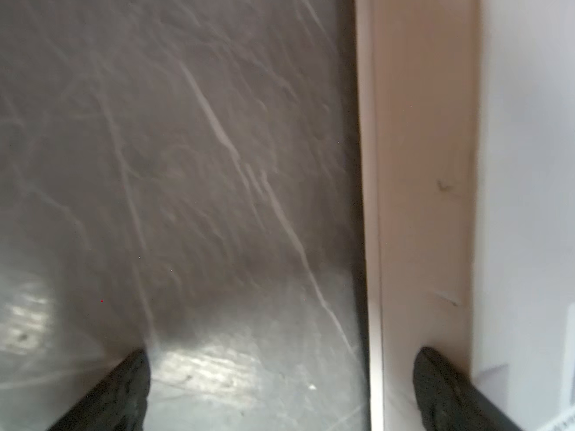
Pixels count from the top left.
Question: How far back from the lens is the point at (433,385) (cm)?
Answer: 8.9 cm

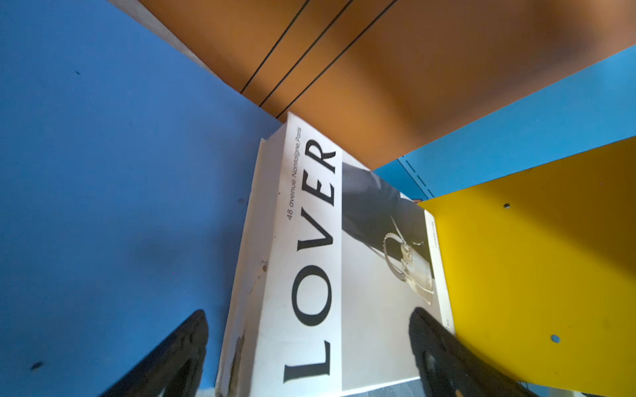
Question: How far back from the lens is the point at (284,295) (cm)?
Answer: 13.2 cm

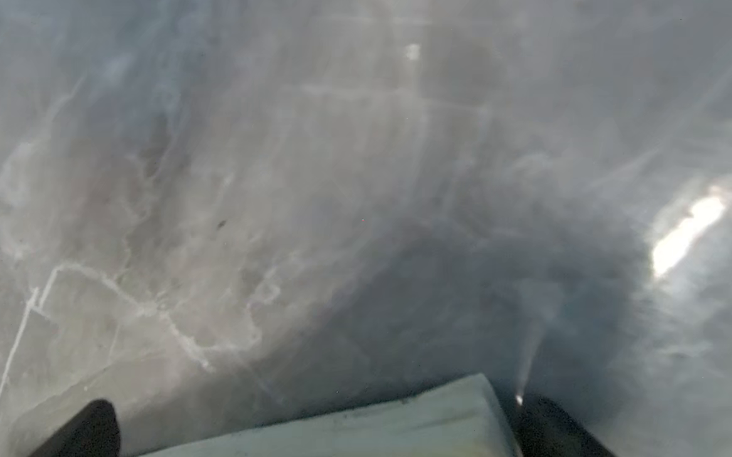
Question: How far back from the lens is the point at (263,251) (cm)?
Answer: 10.7 cm

